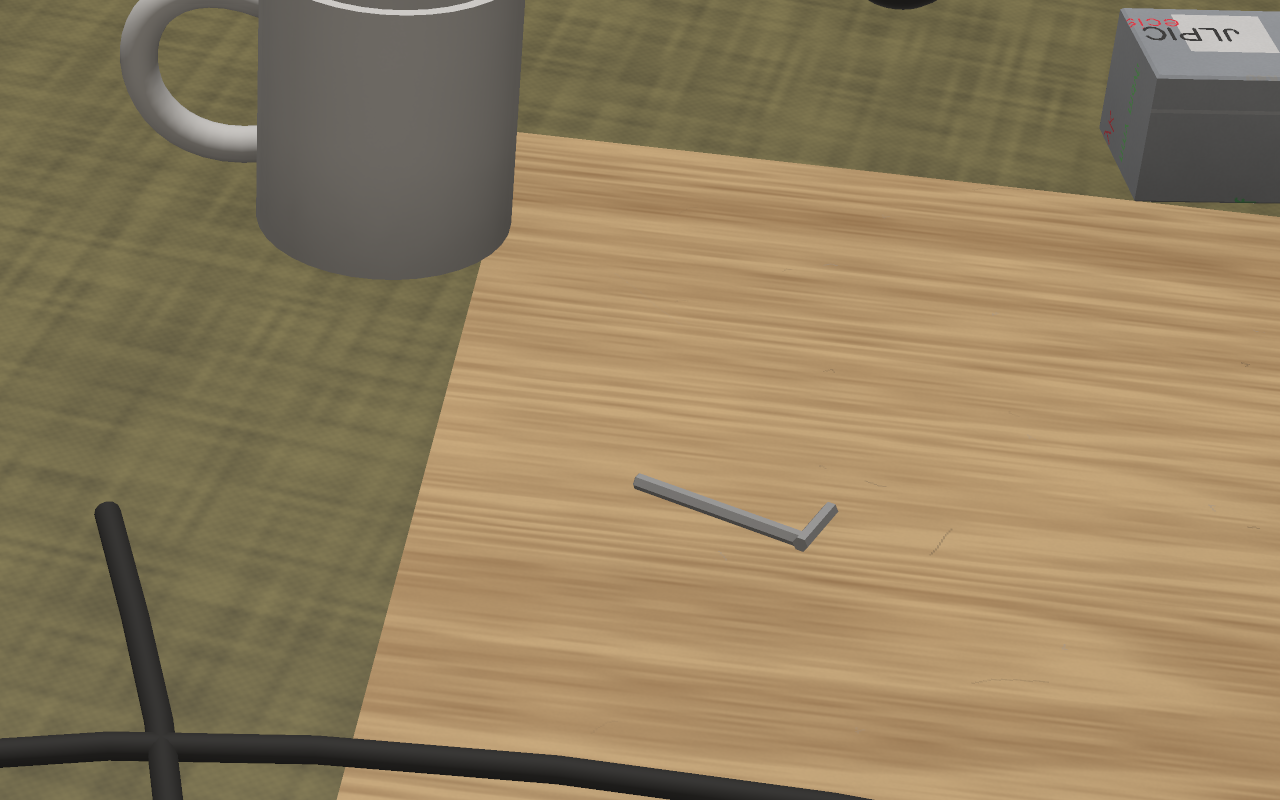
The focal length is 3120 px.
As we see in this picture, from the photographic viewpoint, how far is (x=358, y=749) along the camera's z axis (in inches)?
25.68

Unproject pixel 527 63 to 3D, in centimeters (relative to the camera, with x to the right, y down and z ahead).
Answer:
(-3.4, -10.1, 93.9)

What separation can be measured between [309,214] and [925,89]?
21.9 centimetres

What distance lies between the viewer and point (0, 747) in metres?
0.644

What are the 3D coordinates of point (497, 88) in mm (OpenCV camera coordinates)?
(-37, -81, 811)

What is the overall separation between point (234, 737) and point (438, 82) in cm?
21.2

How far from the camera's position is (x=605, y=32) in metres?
0.960

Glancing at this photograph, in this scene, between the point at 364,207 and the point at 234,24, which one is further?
the point at 234,24

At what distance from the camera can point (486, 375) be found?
788mm

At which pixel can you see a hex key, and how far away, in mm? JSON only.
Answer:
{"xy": [738, 514], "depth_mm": 739}

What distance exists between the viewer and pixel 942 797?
66.3 cm

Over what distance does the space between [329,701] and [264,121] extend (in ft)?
0.668

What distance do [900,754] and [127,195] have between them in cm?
29.7

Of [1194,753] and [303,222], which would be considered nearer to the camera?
[1194,753]

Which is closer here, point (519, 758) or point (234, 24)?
point (519, 758)

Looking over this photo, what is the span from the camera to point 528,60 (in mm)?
940

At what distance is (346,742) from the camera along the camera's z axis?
65.3cm

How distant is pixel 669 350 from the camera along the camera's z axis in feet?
2.642
